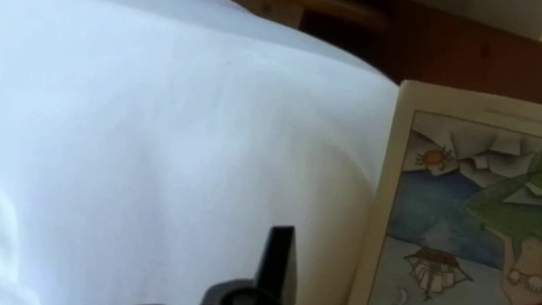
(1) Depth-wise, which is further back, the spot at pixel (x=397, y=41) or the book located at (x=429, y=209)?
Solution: the spot at pixel (x=397, y=41)
